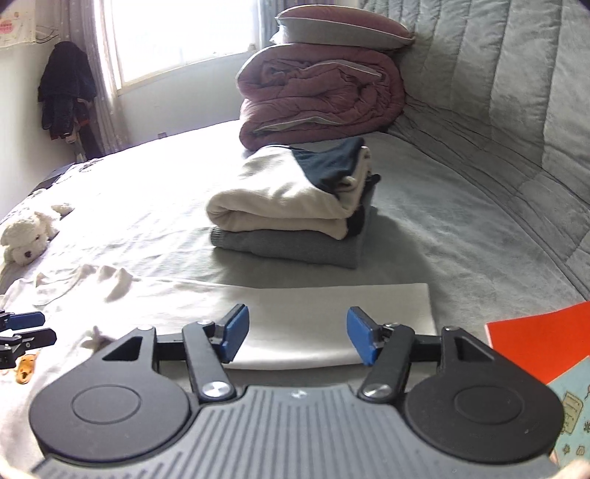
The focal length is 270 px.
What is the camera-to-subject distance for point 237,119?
2.200 meters

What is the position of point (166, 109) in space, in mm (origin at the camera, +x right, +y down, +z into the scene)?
(-1187, -1229, 2089)

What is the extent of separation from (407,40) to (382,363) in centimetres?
87.2

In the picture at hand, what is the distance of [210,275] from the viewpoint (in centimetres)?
32.4

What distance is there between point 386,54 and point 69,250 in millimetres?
979

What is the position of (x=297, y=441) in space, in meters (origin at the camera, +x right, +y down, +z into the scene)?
(0.000, 0.037, 0.041)

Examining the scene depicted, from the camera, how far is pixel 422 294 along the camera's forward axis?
250 millimetres

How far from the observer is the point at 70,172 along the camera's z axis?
1.173m

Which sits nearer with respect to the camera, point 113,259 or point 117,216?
point 113,259

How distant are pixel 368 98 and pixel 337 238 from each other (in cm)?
62.5

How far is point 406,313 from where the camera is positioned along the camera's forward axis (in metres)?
0.238

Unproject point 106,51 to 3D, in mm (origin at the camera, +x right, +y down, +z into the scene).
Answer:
(-1767, -1789, 1587)

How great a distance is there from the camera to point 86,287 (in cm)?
32.1

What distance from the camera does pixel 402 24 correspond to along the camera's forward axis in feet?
2.137

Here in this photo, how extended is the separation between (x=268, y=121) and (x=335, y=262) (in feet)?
1.891

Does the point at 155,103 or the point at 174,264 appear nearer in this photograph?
the point at 174,264

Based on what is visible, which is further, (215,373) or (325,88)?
(325,88)

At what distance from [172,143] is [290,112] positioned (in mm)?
660

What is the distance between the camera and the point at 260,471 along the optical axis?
0.034 m

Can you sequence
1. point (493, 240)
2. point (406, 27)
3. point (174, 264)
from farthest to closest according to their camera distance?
point (406, 27) → point (174, 264) → point (493, 240)

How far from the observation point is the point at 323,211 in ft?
0.849

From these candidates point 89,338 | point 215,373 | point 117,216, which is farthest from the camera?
point 117,216

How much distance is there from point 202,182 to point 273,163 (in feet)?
0.945
